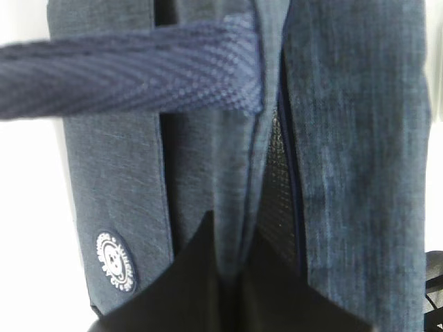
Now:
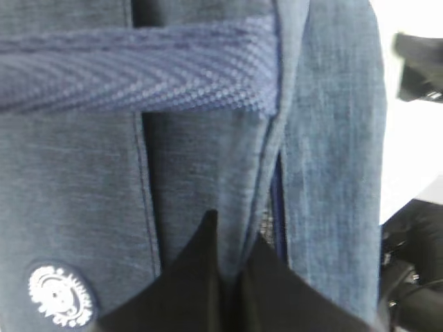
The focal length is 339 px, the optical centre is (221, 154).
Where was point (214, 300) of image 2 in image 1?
on the gripper
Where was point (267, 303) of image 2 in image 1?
on the gripper
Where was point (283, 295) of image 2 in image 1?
on the gripper
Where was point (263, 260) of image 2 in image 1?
on the gripper
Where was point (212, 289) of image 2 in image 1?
on the gripper
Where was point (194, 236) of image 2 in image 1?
on the gripper
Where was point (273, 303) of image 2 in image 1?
on the gripper
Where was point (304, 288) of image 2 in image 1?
on the gripper
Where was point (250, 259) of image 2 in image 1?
on the gripper
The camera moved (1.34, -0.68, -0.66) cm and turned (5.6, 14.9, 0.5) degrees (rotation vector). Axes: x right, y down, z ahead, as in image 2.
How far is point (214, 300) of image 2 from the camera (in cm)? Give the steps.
In image 1: it moves with the camera, so can't triangulate
Depth ≈ 6.9 cm
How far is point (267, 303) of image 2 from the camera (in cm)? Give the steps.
In image 1: it moves with the camera, so can't triangulate
Depth ≈ 6.6 cm
